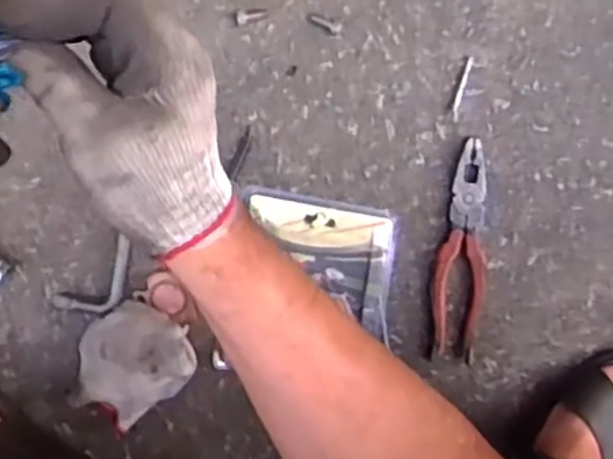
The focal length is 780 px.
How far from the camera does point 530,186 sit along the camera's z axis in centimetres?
69.5

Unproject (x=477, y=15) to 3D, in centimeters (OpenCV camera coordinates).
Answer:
(14.9, -18.6, 67.6)

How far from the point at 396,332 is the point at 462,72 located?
0.783 feet

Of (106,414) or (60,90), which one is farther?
(106,414)

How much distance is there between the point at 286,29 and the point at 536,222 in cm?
28.1

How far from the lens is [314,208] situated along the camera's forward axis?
0.682 meters

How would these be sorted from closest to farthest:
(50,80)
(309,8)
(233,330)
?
(50,80) → (233,330) → (309,8)

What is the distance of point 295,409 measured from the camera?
0.399m

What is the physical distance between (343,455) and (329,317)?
0.240 ft

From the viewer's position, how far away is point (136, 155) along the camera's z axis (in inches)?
12.68

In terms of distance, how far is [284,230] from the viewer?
68.2 cm

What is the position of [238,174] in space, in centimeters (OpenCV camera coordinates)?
(-5.9, -4.8, 68.3)

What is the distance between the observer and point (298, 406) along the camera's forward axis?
0.397 metres

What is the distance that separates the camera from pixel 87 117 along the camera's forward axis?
0.318 meters

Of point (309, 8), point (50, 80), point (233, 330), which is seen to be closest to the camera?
point (50, 80)

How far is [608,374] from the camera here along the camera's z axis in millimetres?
693

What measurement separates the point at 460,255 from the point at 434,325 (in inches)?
2.71

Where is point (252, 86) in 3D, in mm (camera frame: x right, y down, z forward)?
(-48, -125, 682)

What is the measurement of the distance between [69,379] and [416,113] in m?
0.397

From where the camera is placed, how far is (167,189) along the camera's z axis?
335mm

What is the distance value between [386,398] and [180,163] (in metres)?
0.161

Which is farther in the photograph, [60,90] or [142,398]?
[142,398]
